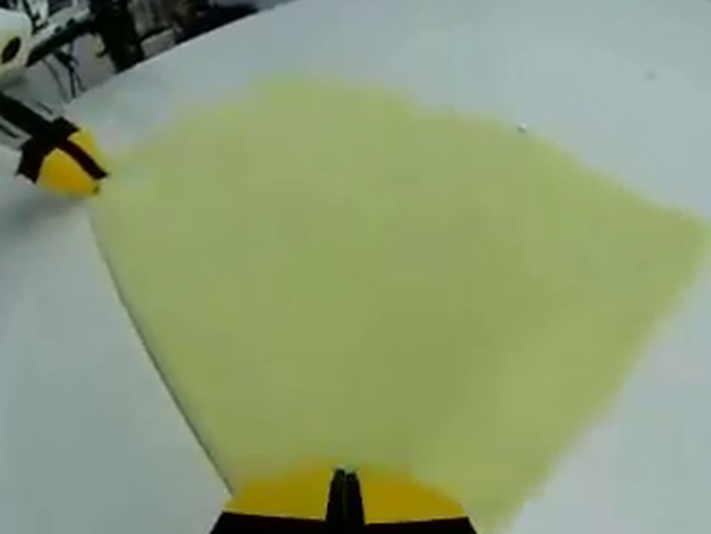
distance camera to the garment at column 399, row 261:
186 millimeters
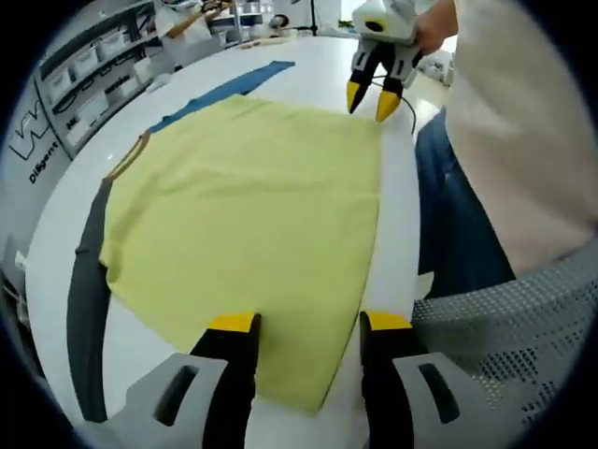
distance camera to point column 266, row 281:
135 millimeters
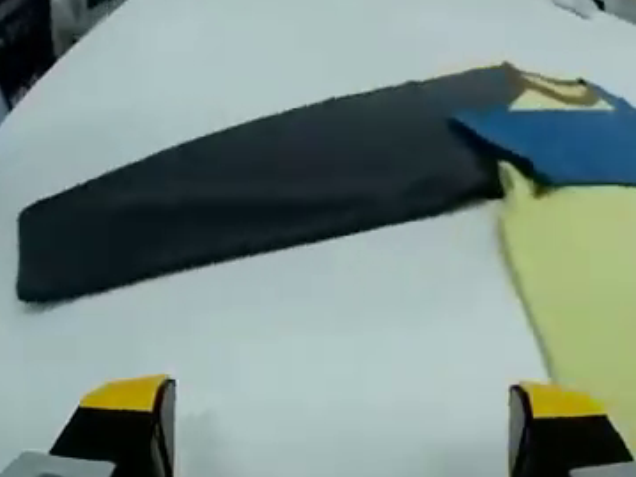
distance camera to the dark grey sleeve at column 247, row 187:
218 millimeters
